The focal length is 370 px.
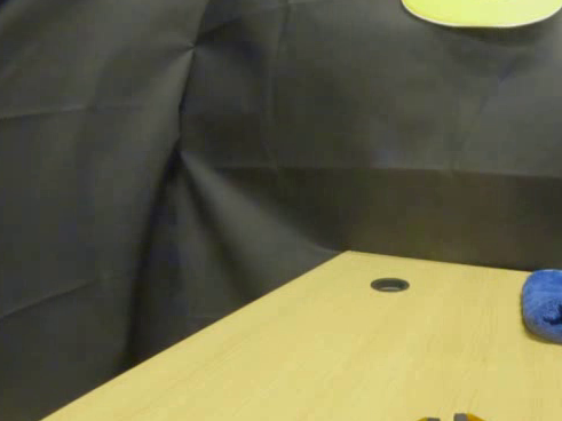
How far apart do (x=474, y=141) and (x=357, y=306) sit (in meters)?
0.353

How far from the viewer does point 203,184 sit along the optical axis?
848 mm

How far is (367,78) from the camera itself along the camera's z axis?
2.041ft

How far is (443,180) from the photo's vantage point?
565mm

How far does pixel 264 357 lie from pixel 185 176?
24.24 inches

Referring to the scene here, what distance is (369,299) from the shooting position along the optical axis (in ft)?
1.647

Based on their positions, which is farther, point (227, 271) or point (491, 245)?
point (227, 271)

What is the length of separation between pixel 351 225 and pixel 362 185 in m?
0.088

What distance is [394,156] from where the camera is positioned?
1.996 ft

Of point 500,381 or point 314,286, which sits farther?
point 314,286

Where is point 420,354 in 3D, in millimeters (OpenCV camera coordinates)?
(137, 171, 334)

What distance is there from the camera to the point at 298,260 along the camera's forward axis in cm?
74.5

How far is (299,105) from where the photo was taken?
2.312 feet

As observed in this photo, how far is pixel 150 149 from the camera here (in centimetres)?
79.4

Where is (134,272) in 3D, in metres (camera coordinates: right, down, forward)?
(-0.360, 0.142, 0.812)

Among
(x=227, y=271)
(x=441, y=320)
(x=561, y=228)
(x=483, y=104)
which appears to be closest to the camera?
(x=441, y=320)

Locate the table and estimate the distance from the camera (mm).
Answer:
(260, 378), 324 mm

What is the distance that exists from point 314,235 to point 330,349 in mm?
375
